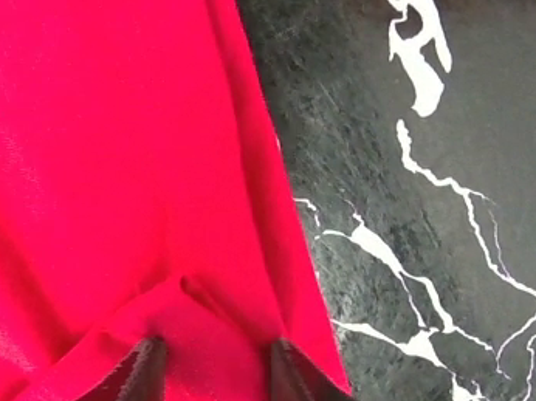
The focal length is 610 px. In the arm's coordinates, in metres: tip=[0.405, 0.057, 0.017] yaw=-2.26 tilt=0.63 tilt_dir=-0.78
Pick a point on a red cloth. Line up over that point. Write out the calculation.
Red cloth: at (0, 157)
Where the gripper would land: (214, 354)
Offset right in the picture ≈ -0.046 m
Offset up in the picture ≈ 0.049 m
Picture right, in the arm's axes = (cos(yaw), sin(yaw)) = (cos(-2.26), sin(-2.26)) = (-0.636, -0.772)
Picture up, in the arm's axes = (-sin(yaw), cos(yaw)) = (0.772, -0.636)
Move = offset right × picture right + offset up × picture up = -0.046 × (-0.636, -0.772) + 0.049 × (0.772, -0.636) = (0.067, 0.004) m
New position = tip + move = (0.405, 0.057) + (0.067, 0.004) = (0.472, 0.061) m
Distance to move = √(0.067² + 0.004²) = 0.067 m
Lined up already (within 0.02 m)? 0.067 ≥ 0.02, so no
